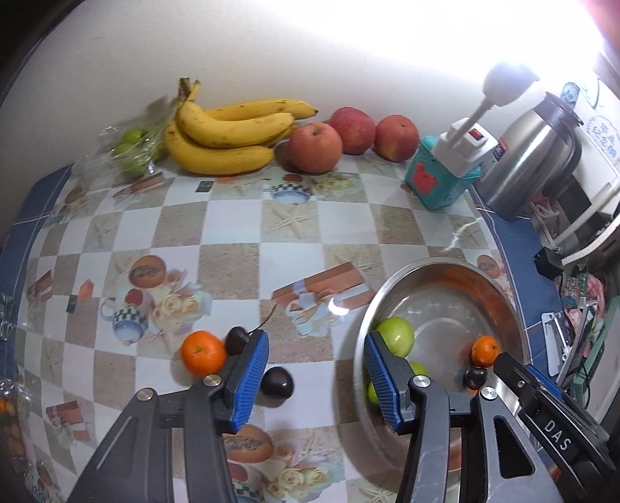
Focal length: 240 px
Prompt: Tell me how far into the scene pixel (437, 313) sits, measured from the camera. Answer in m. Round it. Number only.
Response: 0.24

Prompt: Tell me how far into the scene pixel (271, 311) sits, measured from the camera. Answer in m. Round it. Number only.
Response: 0.22

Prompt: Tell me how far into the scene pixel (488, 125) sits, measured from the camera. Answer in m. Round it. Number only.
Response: 0.35

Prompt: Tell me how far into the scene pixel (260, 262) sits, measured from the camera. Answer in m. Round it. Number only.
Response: 0.24

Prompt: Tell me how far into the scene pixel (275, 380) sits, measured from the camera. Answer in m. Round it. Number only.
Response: 0.18

